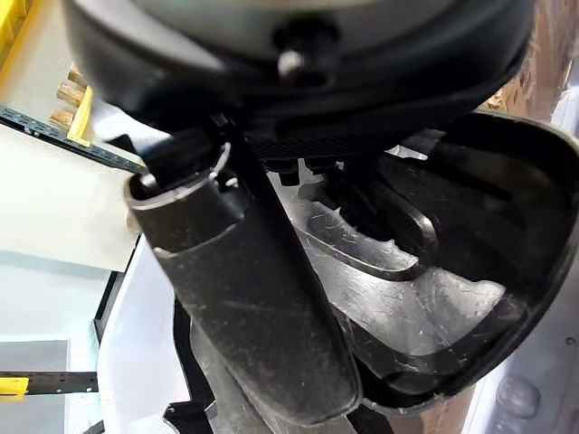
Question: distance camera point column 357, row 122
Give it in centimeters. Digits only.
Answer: 6.3

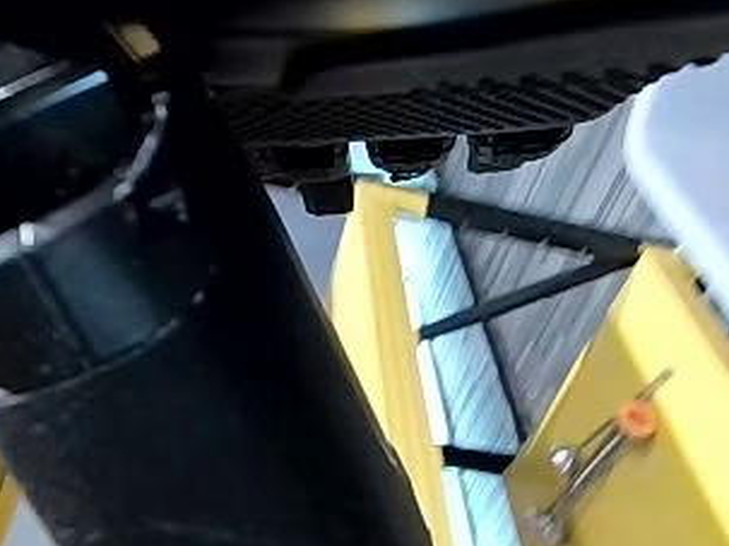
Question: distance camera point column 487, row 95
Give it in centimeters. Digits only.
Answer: 7.4

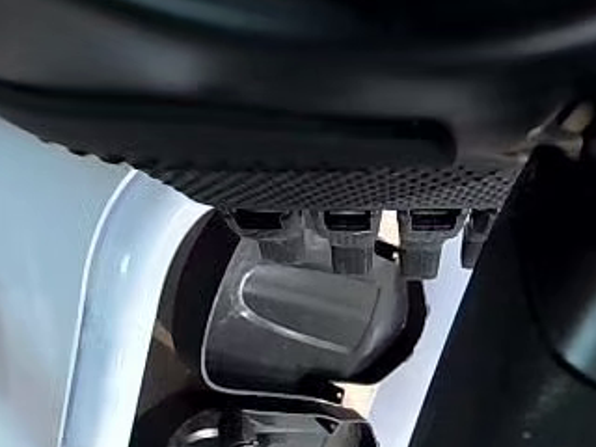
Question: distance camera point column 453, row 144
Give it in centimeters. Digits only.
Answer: 6.2

